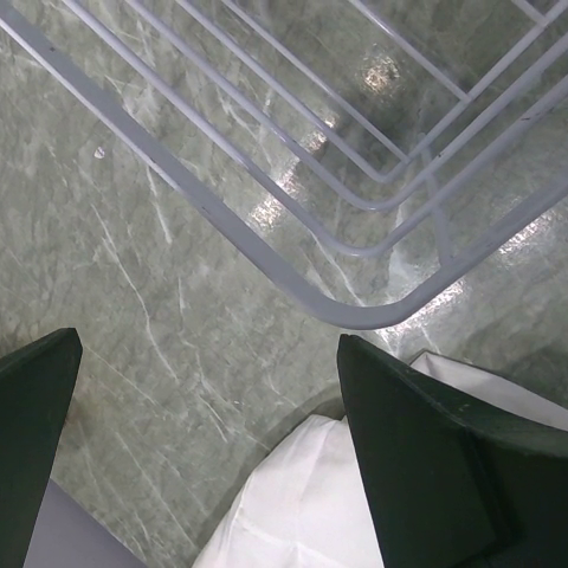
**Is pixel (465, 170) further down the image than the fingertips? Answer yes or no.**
no

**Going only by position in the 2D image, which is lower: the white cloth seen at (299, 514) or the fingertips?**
the white cloth seen at (299, 514)

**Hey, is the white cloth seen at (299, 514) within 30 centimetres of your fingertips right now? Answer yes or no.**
yes

